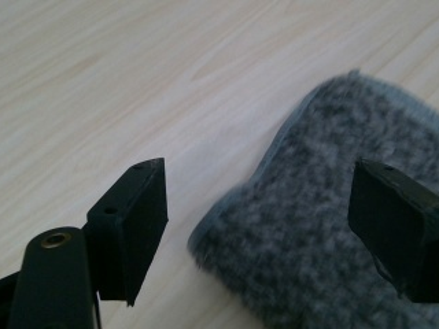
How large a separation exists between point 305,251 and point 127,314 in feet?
0.295

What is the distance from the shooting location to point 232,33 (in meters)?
0.188

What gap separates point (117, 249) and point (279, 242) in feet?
0.301

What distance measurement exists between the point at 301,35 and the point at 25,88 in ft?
0.581

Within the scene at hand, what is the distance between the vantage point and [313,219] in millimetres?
144

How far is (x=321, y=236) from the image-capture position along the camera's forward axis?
14.1 centimetres

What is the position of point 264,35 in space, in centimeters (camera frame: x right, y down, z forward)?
(2.8, -8.1, 18.4)

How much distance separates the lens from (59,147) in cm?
17.7

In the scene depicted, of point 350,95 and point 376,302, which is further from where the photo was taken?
point 350,95

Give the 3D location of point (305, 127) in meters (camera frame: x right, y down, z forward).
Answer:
(0.047, -0.020, 0.160)

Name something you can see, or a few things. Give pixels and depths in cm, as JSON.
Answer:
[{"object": "cloth", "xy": [325, 170], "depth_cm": 15.1}]

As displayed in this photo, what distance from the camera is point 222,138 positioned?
0.165m

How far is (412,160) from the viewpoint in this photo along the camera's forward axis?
14.7cm

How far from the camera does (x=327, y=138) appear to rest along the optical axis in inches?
6.16

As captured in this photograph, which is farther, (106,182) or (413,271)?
(106,182)

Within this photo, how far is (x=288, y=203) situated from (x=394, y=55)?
109mm

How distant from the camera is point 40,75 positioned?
0.644 ft

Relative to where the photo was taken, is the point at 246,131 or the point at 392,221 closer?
the point at 392,221
